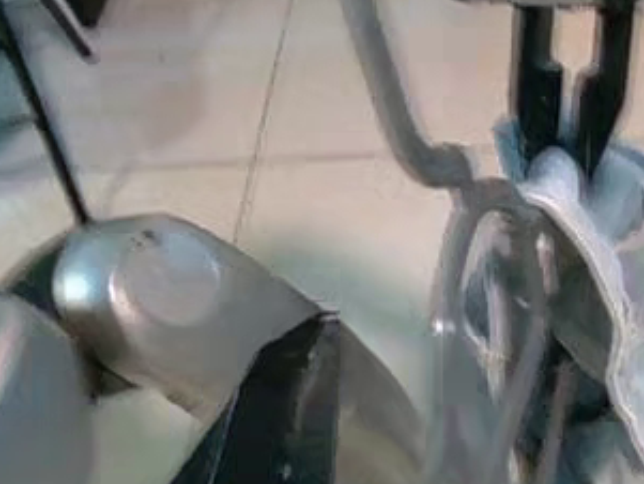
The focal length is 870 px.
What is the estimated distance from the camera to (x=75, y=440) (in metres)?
0.364

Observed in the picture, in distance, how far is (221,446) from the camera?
8.6 cm

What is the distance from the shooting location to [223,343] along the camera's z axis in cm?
42.1

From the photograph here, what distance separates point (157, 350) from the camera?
39.9 centimetres

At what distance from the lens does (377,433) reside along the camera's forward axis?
1.666 ft

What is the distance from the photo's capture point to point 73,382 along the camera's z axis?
36.5 centimetres

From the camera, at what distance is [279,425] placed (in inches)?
3.50

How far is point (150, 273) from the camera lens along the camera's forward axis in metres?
0.402

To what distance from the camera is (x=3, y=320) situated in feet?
1.086
